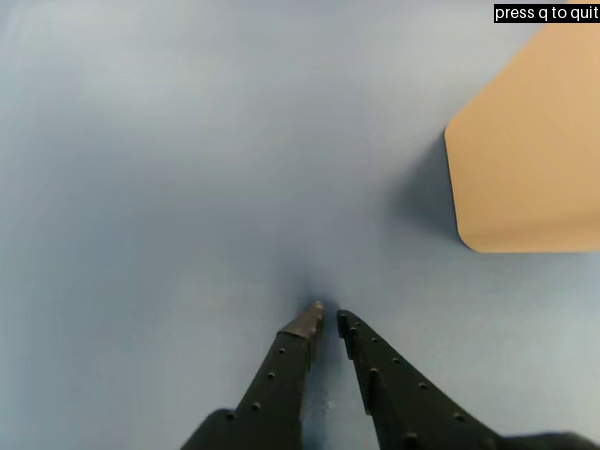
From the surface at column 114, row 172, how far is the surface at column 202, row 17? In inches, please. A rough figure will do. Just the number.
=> 4
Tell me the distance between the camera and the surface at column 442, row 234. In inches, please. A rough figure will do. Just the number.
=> 5
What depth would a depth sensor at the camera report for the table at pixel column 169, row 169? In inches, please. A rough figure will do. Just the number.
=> 5
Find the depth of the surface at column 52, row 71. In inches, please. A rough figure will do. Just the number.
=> 5
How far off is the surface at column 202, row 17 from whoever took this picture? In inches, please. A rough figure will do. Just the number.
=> 5
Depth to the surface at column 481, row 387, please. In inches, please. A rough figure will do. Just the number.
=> 5
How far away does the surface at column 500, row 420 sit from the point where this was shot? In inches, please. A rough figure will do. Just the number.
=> 5
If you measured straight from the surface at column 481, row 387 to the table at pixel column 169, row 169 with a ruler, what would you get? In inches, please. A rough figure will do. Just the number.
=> 8
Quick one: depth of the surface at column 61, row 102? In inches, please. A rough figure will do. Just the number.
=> 5
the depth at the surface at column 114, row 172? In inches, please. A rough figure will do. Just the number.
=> 5
